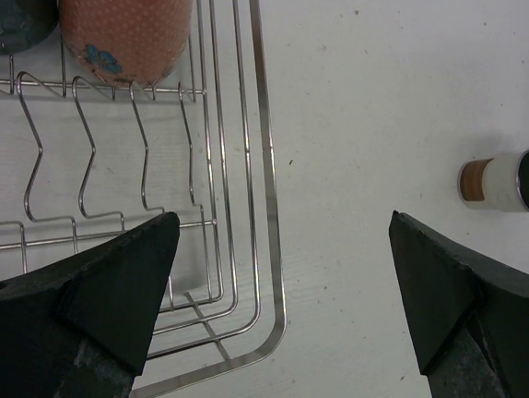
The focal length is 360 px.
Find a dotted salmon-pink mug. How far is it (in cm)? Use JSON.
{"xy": [125, 5], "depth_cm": 18.5}
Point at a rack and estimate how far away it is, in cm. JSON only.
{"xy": [217, 340], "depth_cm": 23.8}
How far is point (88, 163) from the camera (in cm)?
27.8
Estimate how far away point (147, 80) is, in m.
0.261
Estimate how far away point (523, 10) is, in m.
0.592
